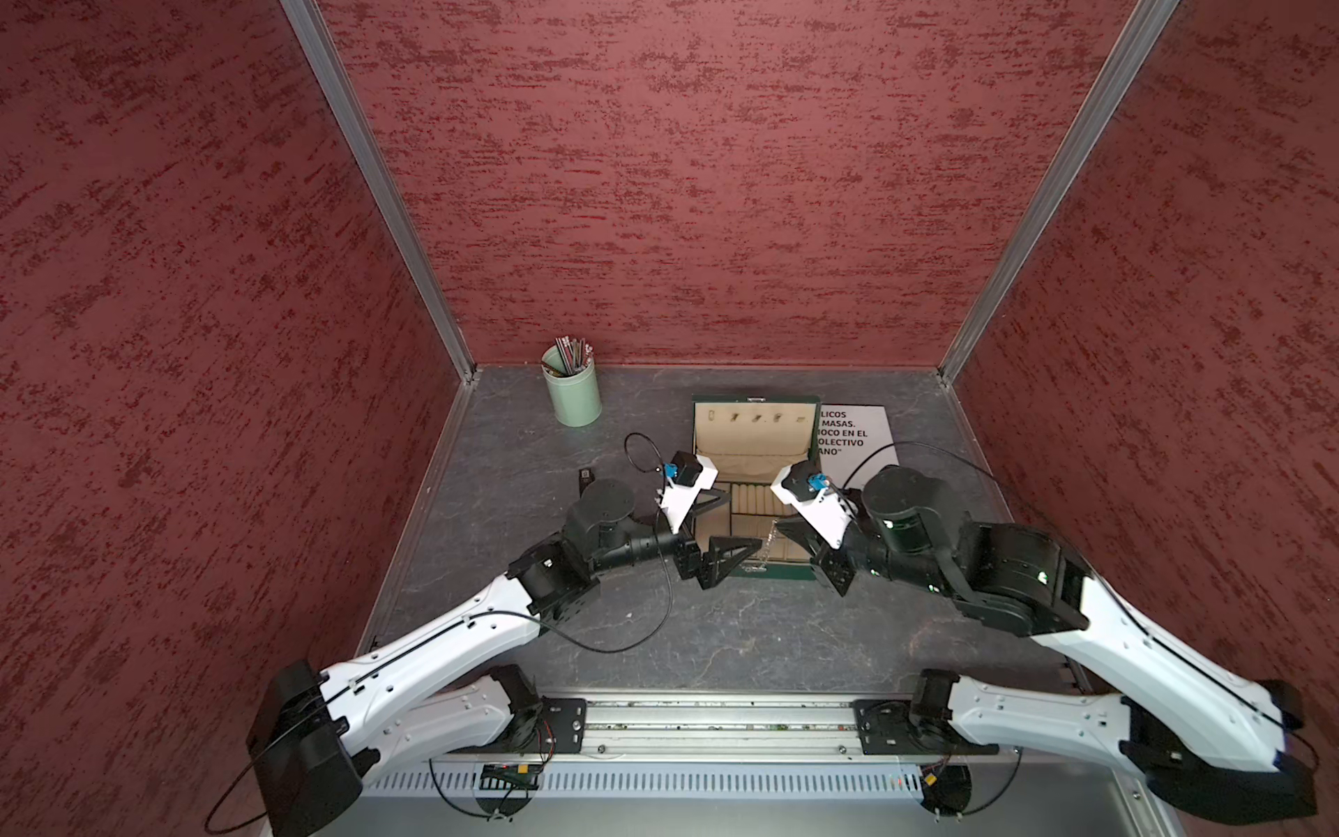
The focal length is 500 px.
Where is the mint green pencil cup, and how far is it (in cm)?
(576, 398), 105.7 cm
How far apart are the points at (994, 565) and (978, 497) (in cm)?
70.7
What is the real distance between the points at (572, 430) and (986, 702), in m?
0.86
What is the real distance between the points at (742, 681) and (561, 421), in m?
0.64
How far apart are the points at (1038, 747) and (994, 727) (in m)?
0.04
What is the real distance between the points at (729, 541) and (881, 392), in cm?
76.2
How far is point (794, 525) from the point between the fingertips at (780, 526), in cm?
4.4
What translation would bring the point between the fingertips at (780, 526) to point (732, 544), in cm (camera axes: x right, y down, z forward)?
-6.2, 1.3, -3.8
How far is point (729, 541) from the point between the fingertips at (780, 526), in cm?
7.5
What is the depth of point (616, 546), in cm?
56.0
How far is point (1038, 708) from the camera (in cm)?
56.1
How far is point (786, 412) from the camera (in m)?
0.92
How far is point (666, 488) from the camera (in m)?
0.58
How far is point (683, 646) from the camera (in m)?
0.83
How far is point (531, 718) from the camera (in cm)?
66.3
